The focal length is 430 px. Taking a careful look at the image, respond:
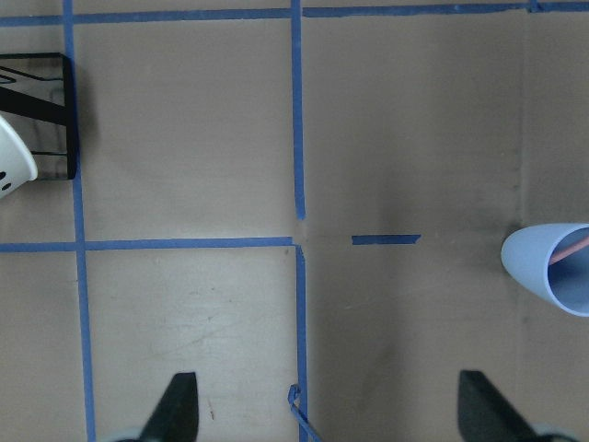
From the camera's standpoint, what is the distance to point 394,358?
0.470 metres

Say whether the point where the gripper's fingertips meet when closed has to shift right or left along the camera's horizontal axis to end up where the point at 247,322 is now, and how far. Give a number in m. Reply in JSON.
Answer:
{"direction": "left", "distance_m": 0.068}

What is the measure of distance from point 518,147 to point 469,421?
1.272 feet

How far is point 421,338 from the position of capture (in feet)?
1.533

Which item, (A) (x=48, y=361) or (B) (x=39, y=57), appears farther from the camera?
(A) (x=48, y=361)

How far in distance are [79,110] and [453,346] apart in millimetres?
478

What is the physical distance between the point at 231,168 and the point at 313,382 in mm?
252

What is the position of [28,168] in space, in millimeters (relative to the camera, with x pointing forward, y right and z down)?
(372, -237, -46)

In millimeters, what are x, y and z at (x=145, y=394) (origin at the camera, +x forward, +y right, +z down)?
(477, -171, 196)

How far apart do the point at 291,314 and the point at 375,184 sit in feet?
0.551

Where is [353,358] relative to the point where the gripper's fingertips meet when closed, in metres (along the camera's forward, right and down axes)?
(0.310, 0.049, 0.094)

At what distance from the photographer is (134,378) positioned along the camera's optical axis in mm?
476

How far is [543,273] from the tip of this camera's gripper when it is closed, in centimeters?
27.5

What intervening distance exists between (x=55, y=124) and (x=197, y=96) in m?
0.154

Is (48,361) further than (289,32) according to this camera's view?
Yes

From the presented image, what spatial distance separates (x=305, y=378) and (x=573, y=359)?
0.974 ft

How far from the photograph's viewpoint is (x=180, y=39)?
1.463 feet

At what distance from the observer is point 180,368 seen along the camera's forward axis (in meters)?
0.474

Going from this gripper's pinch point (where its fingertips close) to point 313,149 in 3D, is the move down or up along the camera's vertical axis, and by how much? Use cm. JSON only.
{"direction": "up", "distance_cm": 13.4}

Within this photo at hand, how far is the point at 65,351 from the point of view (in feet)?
1.555

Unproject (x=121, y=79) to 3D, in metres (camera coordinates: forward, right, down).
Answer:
(0.450, -0.187, -0.149)

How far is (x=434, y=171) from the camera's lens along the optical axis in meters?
0.453

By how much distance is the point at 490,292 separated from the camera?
0.462m

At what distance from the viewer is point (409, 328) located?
46.7cm
